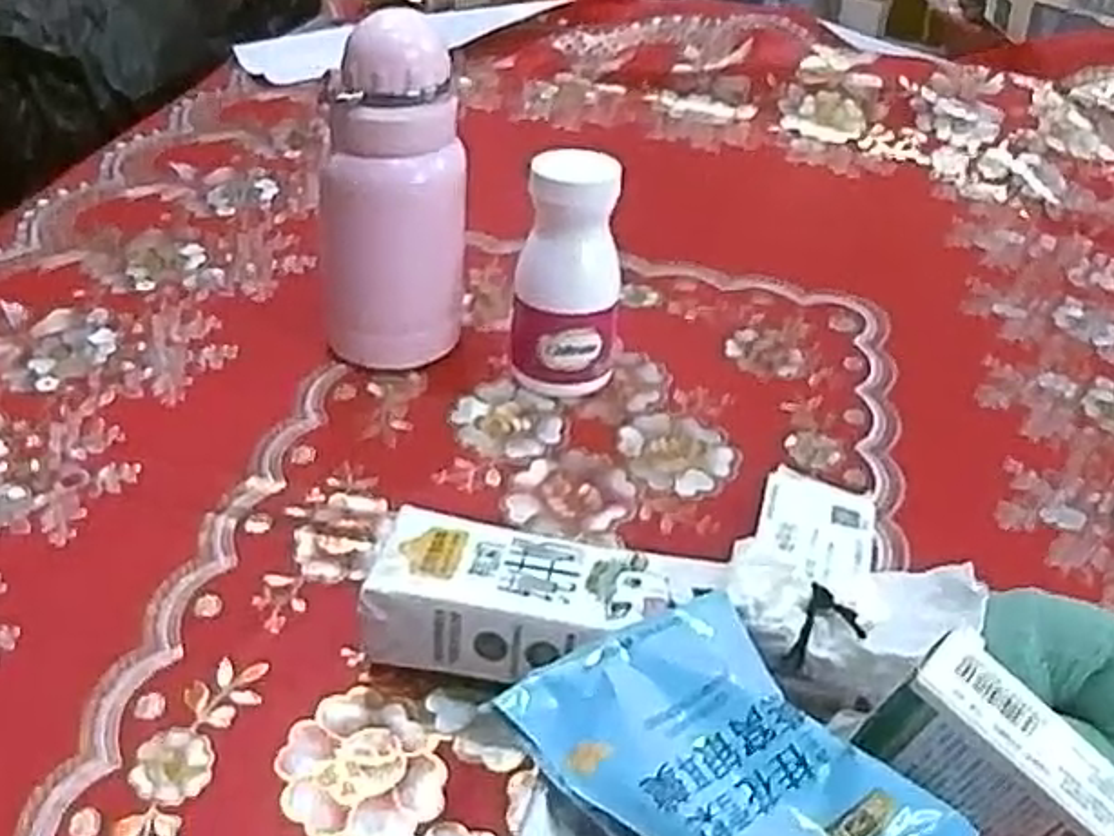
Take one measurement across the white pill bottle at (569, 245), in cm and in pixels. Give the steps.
True size ≈ 11.2 cm
Edge pixels: (557, 394), (578, 149)
Size in the image = √((578 − 557)² + (394 − 149)²) = 246 px
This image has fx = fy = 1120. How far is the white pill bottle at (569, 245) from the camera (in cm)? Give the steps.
Distance = focal length × true size / size in the image = 1120 × 11.2 / 246 = 51.0 cm
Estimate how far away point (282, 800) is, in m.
0.33
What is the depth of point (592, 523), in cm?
44.9
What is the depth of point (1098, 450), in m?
0.54
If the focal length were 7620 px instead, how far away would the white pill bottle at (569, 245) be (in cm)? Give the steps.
Distance = focal length × true size / size in the image = 7620 × 11.2 / 246 = 346.9 cm
